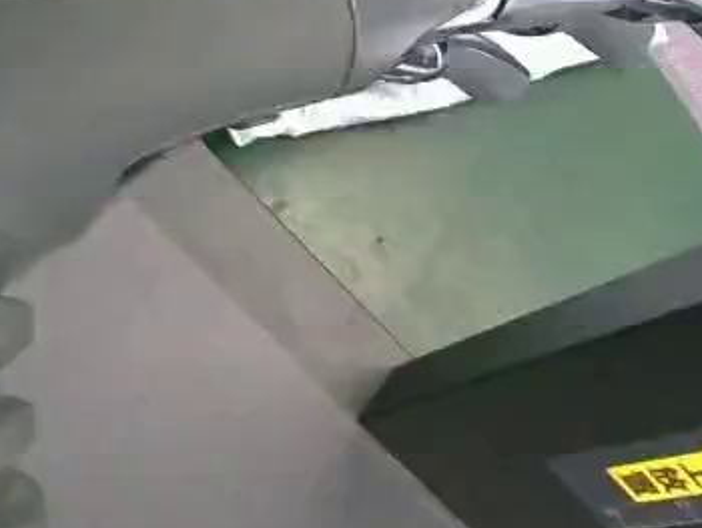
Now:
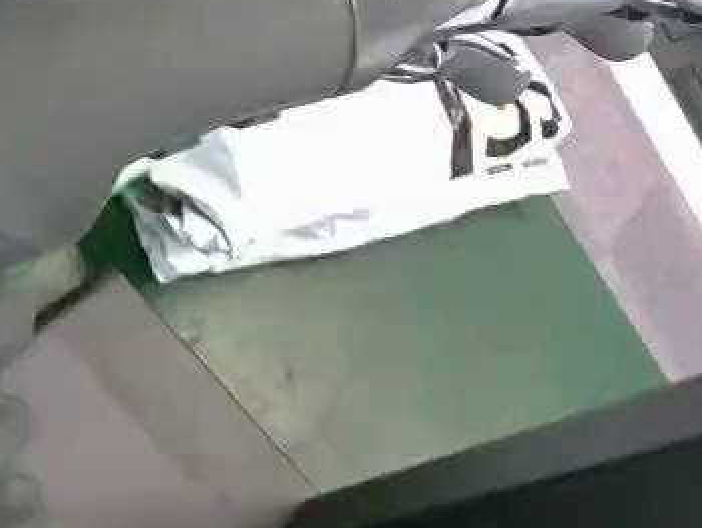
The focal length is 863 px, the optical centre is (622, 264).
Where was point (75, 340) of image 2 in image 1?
[151, 202]
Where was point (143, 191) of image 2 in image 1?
hidden
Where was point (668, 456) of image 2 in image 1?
out of view
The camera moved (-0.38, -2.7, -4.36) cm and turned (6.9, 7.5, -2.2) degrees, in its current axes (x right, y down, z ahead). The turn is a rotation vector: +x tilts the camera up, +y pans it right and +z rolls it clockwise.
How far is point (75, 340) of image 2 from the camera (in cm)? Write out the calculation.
Same point in image 1: (151, 202)
Lens distortion: too large to triangulate
Depth by eye ≈ 39.0 cm
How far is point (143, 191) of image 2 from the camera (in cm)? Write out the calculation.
Same point in image 1: hidden, so can't triangulate
Depth by eye ≈ 44.9 cm
